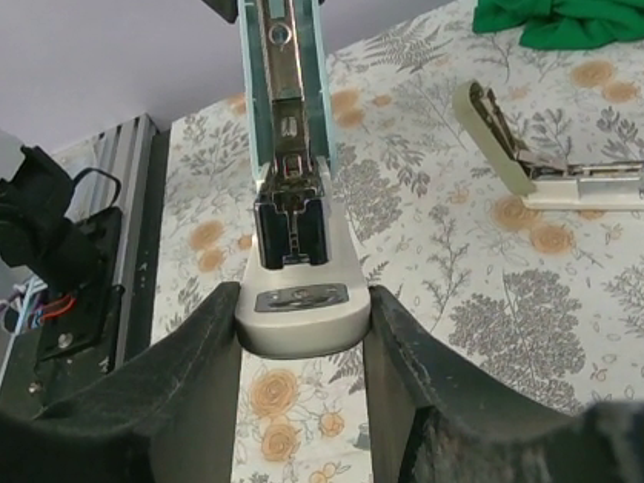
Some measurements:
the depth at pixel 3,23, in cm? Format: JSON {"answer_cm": 74.6}
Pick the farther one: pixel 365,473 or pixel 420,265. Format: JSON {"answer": "pixel 420,265"}
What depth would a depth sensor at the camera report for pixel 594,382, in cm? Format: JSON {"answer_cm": 37.5}
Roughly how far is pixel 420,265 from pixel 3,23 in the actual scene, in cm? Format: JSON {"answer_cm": 62.6}
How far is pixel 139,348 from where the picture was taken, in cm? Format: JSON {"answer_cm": 54.7}
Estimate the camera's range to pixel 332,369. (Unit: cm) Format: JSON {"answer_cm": 45.1}
